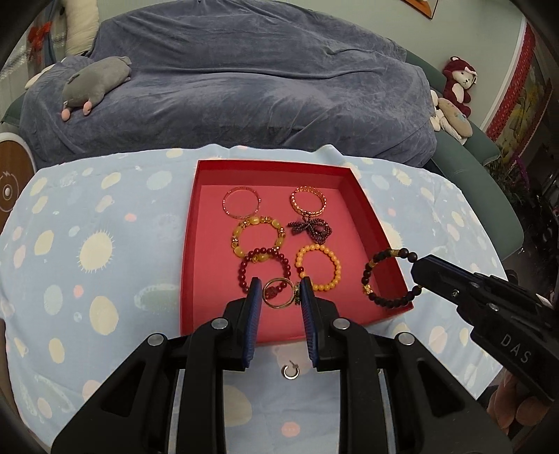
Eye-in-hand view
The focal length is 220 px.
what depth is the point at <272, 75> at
I'd say 36.1 in.
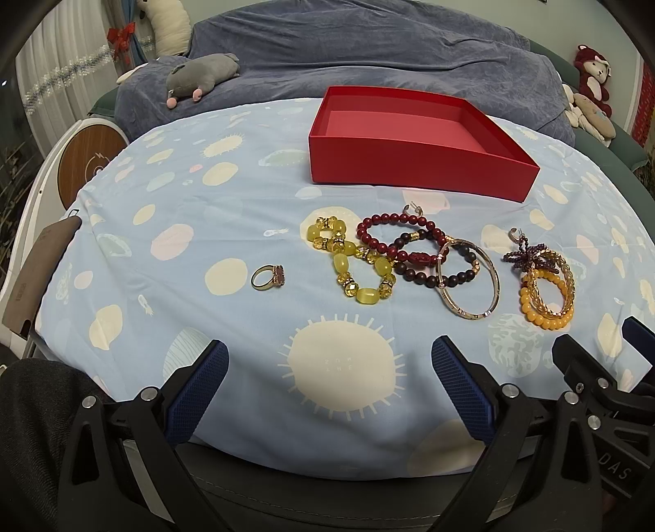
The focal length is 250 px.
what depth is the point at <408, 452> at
I'd say 3.9 in.
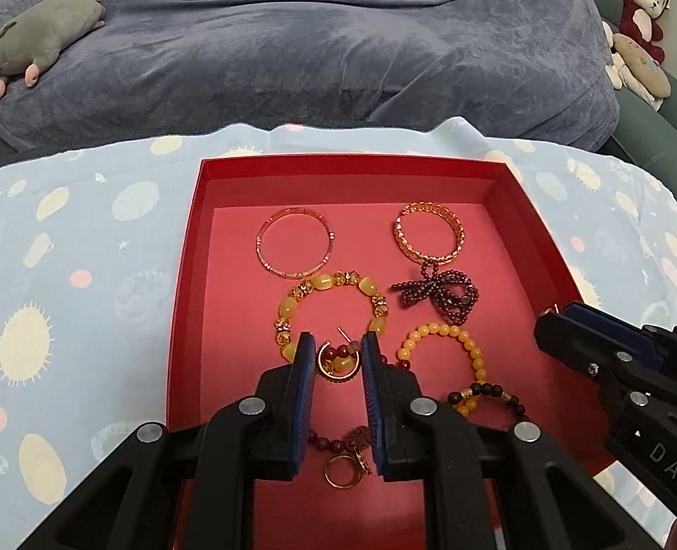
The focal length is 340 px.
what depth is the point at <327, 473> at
I'd say 6.3 in.
